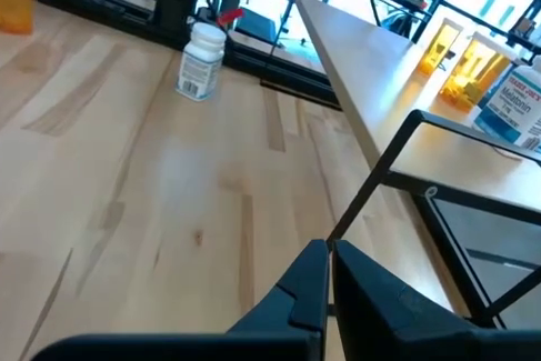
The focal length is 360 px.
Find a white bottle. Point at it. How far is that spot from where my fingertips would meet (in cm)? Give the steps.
Where the fingertips would meet: pixel (336, 260), depth ~ 10.9 cm
White bottle: pixel (201, 60), depth ~ 42.4 cm
Forward = object depth - fingertip depth = 42.4 - 10.9 = 31.5 cm
Right of the fingertips ~ -12.8 cm
Down from the fingertips ~ -18.1 cm
Straight-line distance = sqrt(forward**2 + right**2 + down**2) = sqrt(31.5**2 + (-12.8)**2 + (-18.1)**2) = 38.5 cm
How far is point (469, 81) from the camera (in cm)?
34.8
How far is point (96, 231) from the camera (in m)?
0.26
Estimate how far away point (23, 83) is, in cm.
35.1
